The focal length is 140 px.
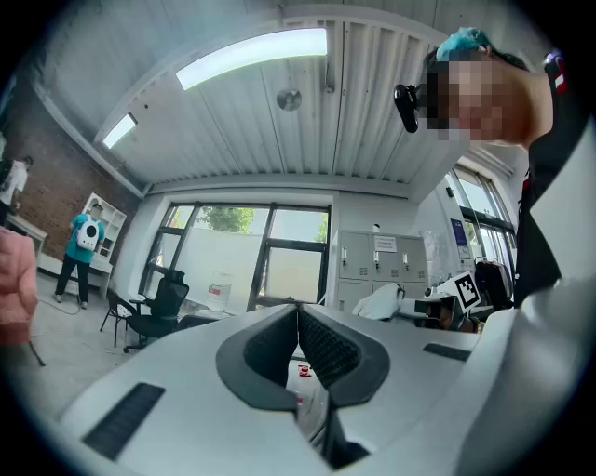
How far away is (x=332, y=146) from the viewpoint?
1.696 metres

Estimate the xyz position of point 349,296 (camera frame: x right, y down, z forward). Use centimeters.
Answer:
(45.6, 52.5, 115.3)

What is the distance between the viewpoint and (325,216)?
96.33 inches

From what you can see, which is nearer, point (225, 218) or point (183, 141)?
point (183, 141)

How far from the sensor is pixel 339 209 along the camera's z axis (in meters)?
2.041

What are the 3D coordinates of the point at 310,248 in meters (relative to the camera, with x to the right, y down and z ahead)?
(0.193, 0.181, 2.169)

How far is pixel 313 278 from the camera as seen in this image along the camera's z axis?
2121 mm

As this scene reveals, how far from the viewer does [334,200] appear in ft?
6.865

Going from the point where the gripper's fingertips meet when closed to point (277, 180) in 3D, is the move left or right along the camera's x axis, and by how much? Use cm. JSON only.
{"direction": "left", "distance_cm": 35.4}

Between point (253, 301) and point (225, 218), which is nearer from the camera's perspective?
point (253, 301)

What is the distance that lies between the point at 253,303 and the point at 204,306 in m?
1.078

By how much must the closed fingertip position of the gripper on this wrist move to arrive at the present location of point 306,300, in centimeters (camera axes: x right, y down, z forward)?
(12.4, 91.8, 191.8)

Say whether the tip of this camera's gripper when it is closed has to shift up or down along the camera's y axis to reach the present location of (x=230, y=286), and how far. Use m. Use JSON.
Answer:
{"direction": "down", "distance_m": 0.550}

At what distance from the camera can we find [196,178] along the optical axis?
2.477m

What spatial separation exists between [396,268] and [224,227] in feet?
9.102

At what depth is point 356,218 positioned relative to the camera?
198.9 cm

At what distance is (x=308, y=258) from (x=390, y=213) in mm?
1499

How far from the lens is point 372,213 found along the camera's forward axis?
6.562 feet

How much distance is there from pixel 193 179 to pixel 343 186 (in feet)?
9.851

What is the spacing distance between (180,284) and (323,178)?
2710 millimetres

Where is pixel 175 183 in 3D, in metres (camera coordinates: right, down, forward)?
(-2.855, -1.251, 2.557)

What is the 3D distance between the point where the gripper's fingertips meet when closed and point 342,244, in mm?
1292

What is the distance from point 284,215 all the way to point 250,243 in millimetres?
774

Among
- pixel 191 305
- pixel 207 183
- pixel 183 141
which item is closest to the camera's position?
pixel 183 141

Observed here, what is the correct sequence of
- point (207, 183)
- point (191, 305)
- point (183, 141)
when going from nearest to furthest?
point (183, 141) → point (191, 305) → point (207, 183)

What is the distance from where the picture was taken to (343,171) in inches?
81.99
